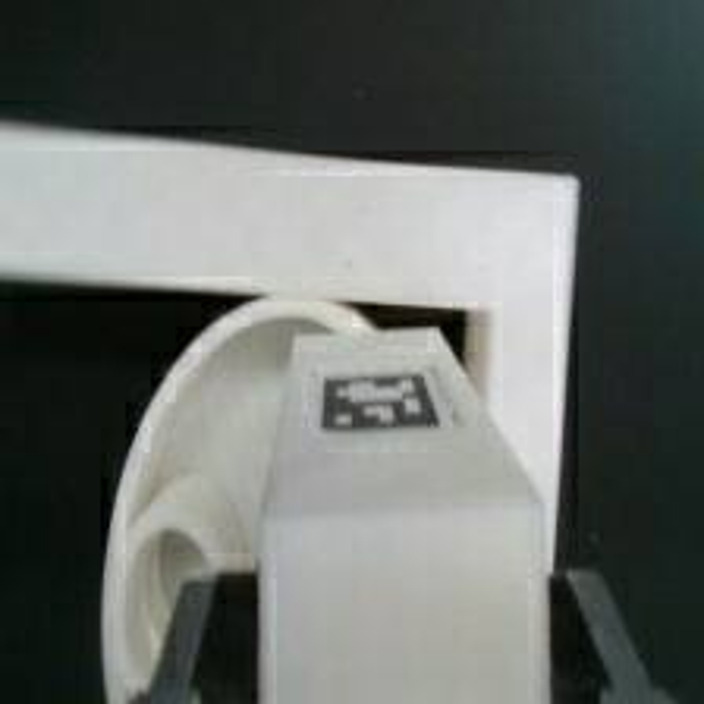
Prompt: Looking at this photo, is point (89, 363) or point (124, 513) farther from where the picture was taken? Reply in plain English.
Response: Looks like point (89, 363).

Prompt: Looking at this photo, is point (655, 586) or point (45, 240) farther from where the picture was taken? Reply in plain English.
Response: Looks like point (655, 586).

Prompt: how far away is point (498, 92) from the camera in this shot
No need to be exact. Reply in plain English.
Response: About 153 mm.

Prompt: the depth at point (598, 36)? No need to be exact. Reply in plain English.
Response: Somewhere near 152 mm.

Prompt: distance camera point (33, 322)
No need to be exact. Reply in plain English.
Response: I'd say 160 mm.

